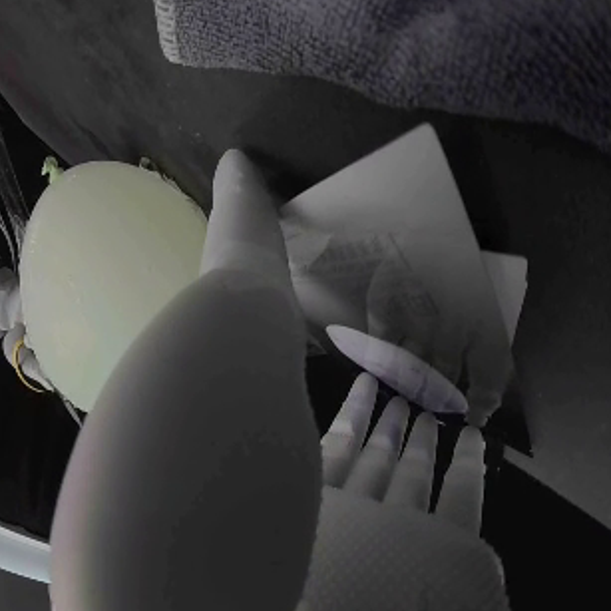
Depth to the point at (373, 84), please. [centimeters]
Depth: 5.1 centimeters.
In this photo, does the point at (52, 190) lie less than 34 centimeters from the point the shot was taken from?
Yes
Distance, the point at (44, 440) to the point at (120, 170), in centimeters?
Estimated: 141.3 centimeters.
